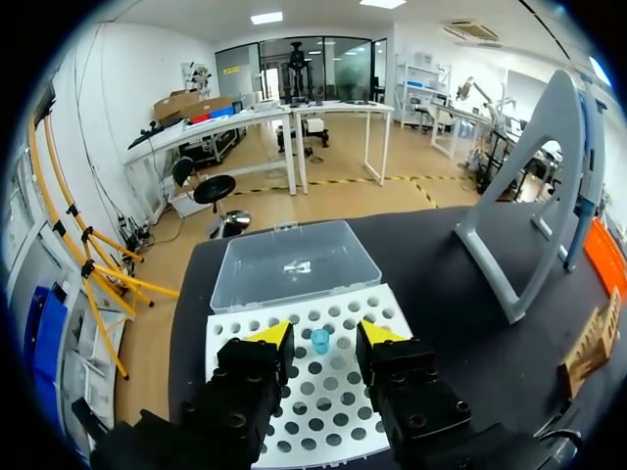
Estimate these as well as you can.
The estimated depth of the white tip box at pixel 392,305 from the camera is 12.8 centimetres.
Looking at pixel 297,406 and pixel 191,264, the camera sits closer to pixel 297,406.
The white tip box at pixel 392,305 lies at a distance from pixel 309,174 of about 206.8 centimetres.
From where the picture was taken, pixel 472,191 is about 182.9 centimetres away.
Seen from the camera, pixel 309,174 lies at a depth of 204.0 centimetres.
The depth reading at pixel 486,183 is 181.2 centimetres.
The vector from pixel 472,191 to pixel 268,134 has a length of 329.8 centimetres.
